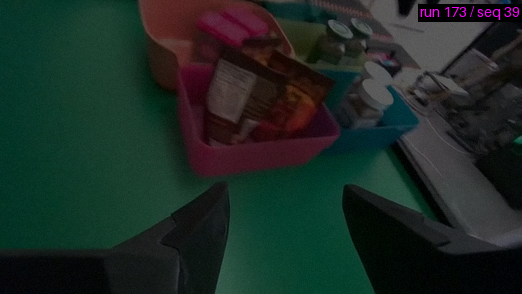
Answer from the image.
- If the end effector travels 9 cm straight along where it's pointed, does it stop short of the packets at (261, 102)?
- Yep.
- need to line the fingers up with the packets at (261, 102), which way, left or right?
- Left.
